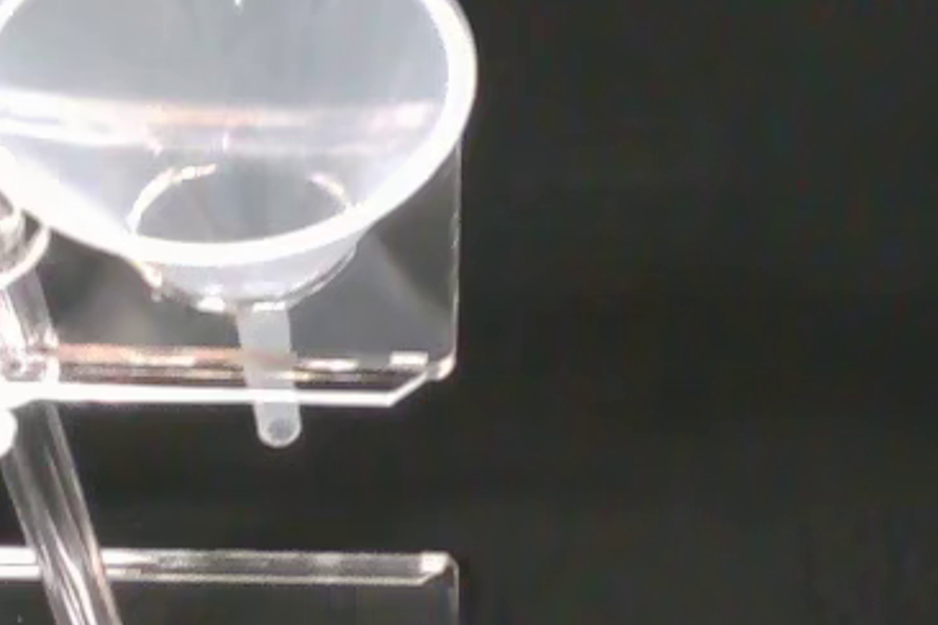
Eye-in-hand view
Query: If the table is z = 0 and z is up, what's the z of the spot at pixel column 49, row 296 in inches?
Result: 7.3 in.
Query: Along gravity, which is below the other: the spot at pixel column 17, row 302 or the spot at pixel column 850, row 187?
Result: The spot at pixel column 850, row 187.
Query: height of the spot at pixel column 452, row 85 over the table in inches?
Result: 8.8 in.
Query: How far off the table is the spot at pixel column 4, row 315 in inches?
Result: 7.2 in.
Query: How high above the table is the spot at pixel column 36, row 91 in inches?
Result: 8.6 in.
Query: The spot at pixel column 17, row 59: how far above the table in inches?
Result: 8.8 in.
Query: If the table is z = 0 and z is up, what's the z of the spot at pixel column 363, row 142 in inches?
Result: 8.1 in.
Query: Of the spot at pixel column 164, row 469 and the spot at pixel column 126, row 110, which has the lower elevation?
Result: The spot at pixel column 164, row 469.
